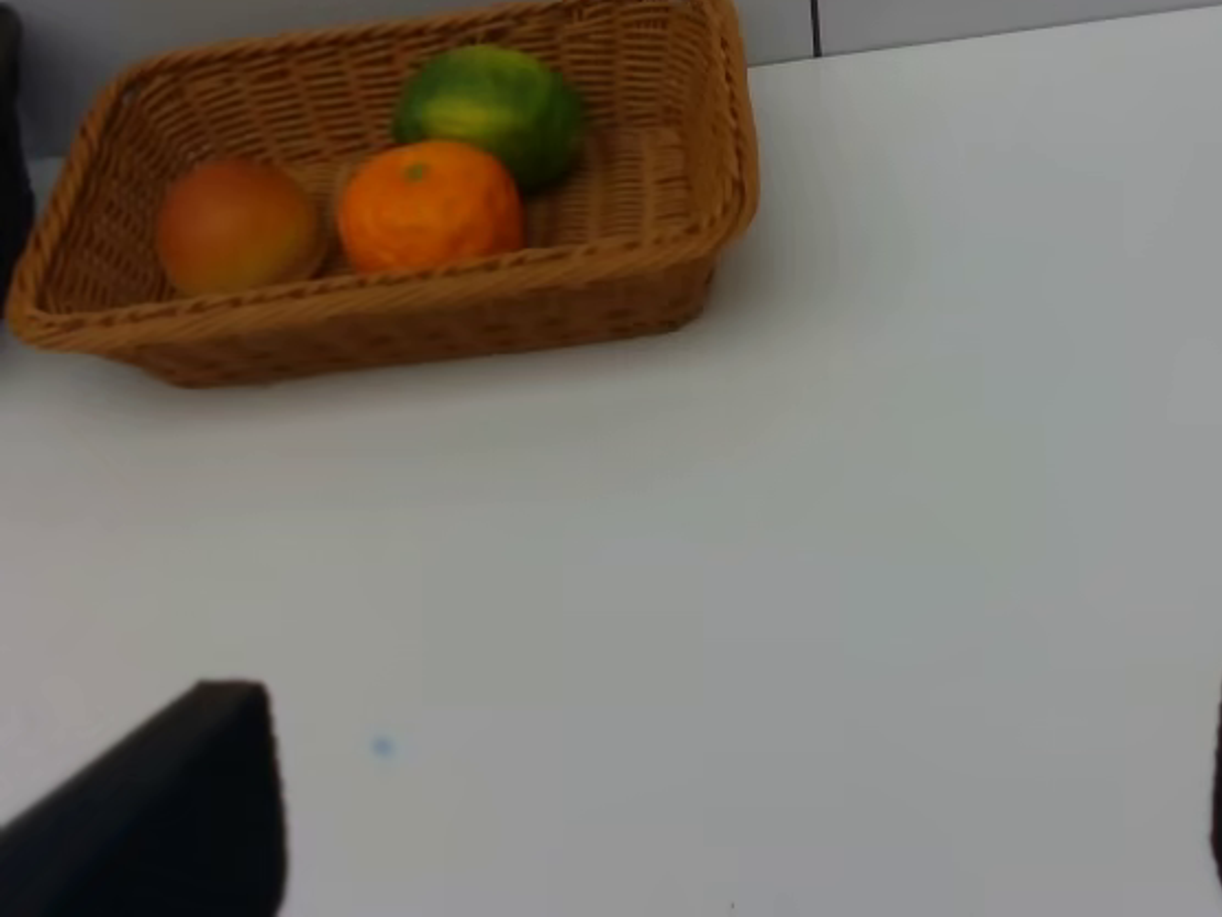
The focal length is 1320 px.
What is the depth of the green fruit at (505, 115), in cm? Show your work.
True span: about 7.7 cm
Endpoints: (413, 79), (581, 145)
Span in pixels = sqrt((581 - 413)^2 + (145 - 79)^2) = 180 px
Depth = focal length * true span / span in pixels = 1320 * 7.7 / 180 = 56.5 cm
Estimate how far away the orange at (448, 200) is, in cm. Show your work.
True span: about 7.2 cm
Endpoints: (340, 223), (516, 186)
Span in pixels = sqrt((516 - 340)^2 + (223 - 186)^2) = 180 px
Depth = focal length * true span / span in pixels = 1320 * 7.2 / 180 = 52.8 cm
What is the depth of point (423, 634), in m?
0.465
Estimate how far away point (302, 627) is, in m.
0.473
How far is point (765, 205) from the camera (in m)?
0.599
